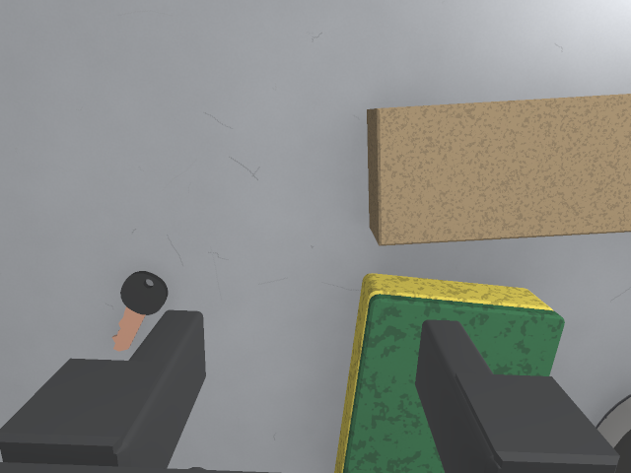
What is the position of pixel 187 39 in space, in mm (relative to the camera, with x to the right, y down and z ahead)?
(-46, -71, 155)

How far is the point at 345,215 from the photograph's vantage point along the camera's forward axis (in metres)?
0.173

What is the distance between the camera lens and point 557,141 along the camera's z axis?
139mm

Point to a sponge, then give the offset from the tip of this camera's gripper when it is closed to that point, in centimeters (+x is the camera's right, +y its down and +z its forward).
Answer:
(390, 360), offset (2.9, 1.4, 3.7)

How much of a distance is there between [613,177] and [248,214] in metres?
0.130

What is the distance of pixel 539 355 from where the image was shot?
0.522 feet

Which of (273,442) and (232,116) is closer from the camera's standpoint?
(232,116)

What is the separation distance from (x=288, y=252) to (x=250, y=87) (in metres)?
0.066

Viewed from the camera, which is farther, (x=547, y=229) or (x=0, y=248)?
(x=0, y=248)

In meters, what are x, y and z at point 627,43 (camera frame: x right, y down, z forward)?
(0.114, -0.071, 0.157)

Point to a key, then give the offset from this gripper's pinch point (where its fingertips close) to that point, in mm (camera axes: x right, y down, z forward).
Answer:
(138,304), offset (-73, -3, 57)

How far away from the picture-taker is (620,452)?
0.597 feet

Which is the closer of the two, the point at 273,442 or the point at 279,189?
the point at 279,189

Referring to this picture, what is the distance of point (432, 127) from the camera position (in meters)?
0.137

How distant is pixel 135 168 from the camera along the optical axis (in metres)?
0.167

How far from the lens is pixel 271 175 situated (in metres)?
0.169

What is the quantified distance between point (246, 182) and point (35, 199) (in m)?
0.085

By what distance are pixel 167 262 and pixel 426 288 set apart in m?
0.106

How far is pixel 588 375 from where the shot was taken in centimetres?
19.5

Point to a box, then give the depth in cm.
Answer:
(500, 169), 14.1 cm
